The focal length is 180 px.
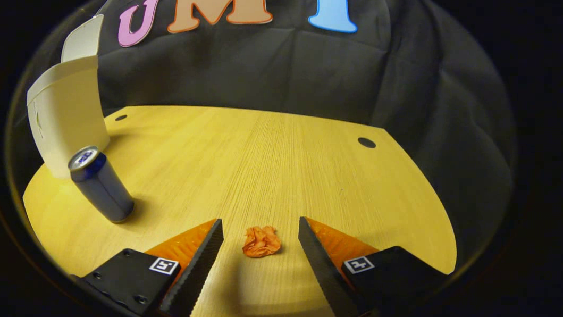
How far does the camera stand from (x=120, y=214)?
138mm

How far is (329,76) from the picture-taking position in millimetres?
479

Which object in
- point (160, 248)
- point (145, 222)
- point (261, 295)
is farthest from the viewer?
point (145, 222)

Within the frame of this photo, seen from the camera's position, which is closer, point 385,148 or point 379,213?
point 379,213

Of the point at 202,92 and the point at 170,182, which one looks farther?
the point at 202,92

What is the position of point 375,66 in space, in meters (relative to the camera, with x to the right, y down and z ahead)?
(0.316, -0.337, 0.439)

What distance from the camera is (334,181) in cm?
29.3

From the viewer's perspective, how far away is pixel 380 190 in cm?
28.5

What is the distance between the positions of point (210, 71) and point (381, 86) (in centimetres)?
56.5

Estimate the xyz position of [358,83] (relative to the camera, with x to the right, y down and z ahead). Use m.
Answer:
(0.256, -0.274, 0.482)

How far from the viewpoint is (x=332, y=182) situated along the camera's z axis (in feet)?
0.944

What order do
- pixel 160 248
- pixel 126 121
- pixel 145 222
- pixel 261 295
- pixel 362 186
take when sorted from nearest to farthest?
pixel 160 248
pixel 261 295
pixel 145 222
pixel 362 186
pixel 126 121

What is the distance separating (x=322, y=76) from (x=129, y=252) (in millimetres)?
594

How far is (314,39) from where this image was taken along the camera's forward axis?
40.7cm

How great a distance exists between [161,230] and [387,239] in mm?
305

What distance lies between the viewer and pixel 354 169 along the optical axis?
0.332m

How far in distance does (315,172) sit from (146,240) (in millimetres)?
288

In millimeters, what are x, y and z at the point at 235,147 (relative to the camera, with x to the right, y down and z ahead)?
(-90, -26, 341)

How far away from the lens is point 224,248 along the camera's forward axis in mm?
161

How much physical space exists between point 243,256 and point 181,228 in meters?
0.084

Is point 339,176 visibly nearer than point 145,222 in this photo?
No

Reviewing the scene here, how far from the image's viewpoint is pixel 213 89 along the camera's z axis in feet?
1.681

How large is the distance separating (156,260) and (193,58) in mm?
615
